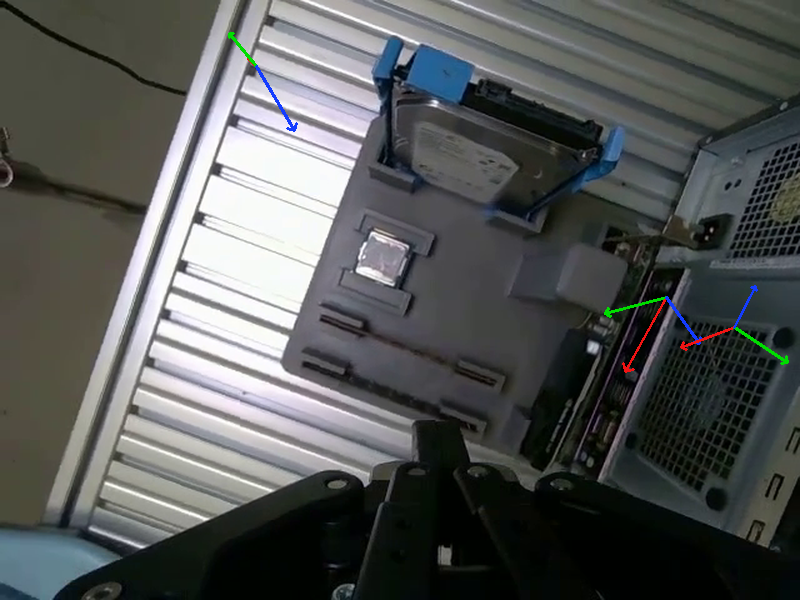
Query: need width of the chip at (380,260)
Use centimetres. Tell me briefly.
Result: Close to 4cm.
